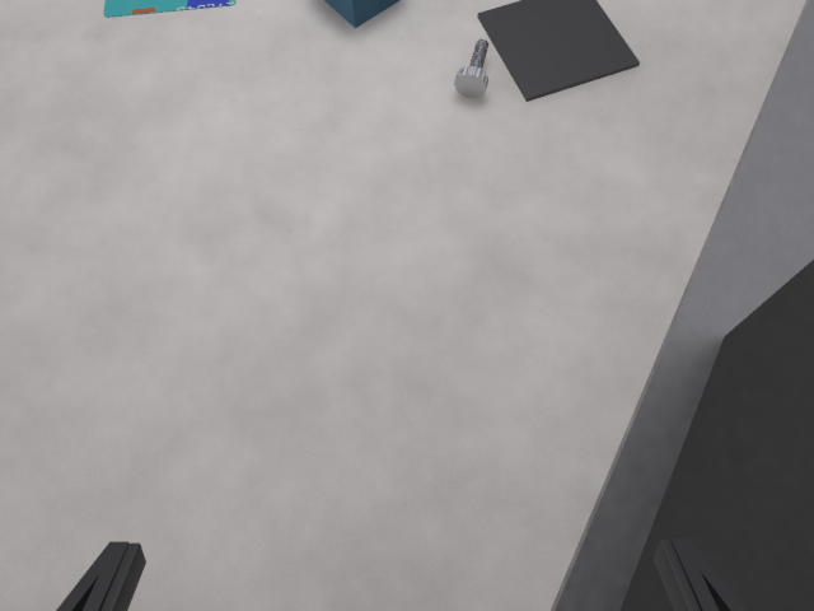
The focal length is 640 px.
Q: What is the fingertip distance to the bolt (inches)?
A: 12
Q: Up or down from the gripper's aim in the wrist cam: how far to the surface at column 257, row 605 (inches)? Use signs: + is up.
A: -6
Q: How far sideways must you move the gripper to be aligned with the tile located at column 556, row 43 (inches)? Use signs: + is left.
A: -4
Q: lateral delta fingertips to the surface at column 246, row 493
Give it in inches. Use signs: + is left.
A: 3
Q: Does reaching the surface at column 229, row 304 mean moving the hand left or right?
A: left
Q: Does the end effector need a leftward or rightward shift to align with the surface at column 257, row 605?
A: left
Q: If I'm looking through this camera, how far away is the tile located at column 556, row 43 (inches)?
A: 16
